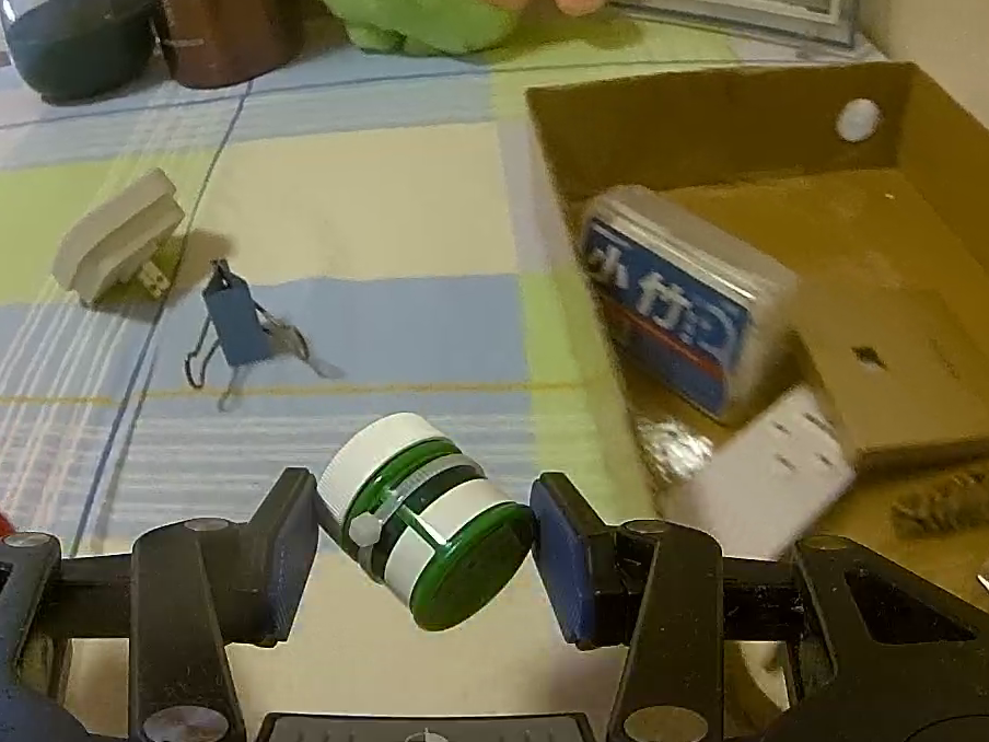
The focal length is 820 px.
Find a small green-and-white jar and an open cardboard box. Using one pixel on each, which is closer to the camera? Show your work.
Small green-and-white jar: pixel (428, 523), depth ≈ 12.4 cm
Open cardboard box: pixel (920, 107), depth ≈ 36.0 cm
Compare the depths: 12.4 < 36.0
Answer: small green-and-white jar
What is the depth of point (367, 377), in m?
0.33
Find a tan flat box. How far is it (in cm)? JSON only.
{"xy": [904, 381], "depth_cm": 25.9}
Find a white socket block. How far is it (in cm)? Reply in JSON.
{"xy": [778, 468], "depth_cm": 24.2}
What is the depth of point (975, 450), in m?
0.24
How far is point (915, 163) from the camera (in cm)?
37.3
